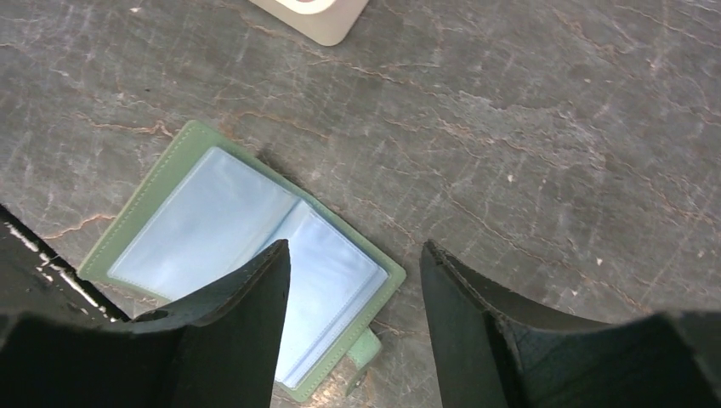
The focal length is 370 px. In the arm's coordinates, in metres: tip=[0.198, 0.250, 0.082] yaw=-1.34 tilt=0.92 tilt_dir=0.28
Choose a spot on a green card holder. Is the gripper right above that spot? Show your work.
Green card holder: at (354, 348)
Spot straight below the gripper: (364, 236)
Error right in the image ≈ -0.006 m
Error up in the image ≈ -0.069 m
Image right, in the arm's axes = (cos(yaw), sin(yaw)) = (cos(-1.34), sin(-1.34)) = (0.229, -0.973)
Image up, in the arm's axes = (-sin(yaw), cos(yaw)) = (0.973, 0.229)
Move = error right * image right + error up * image up = -0.006 * (0.229, -0.973) + (-0.069) * (0.973, 0.229) = (-0.069, -0.010) m
Goal = tip + move = (0.198, 0.250) + (-0.069, -0.010) = (0.129, 0.240) m
Distance to move = sqrt((-0.069)^2 + (-0.010)^2) = 0.070 m
Lined up (within 0.02 m)? 0.070 >= 0.02, so no
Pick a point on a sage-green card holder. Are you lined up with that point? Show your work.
Sage-green card holder: at (213, 206)
Spot straight below the gripper: (364, 236)
Error right in the image ≈ -0.082 m
Error up in the image ≈ 0.018 m
Image right, in the arm's axes = (cos(yaw), sin(yaw)) = (cos(-1.34), sin(-1.34)) = (0.229, -0.973)
Image up, in the arm's axes = (-sin(yaw), cos(yaw)) = (0.973, 0.229)
Move = error right * image right + error up * image up = -0.082 * (0.229, -0.973) + 0.018 * (0.973, 0.229) = (-0.001, 0.084) m
Goal = tip + move = (0.198, 0.250) + (-0.001, 0.084) = (0.197, 0.334) m
Distance to move = sqrt((-0.001)^2 + 0.084^2) = 0.084 m
Lined up (within 0.02 m)? 0.084 >= 0.02, so no
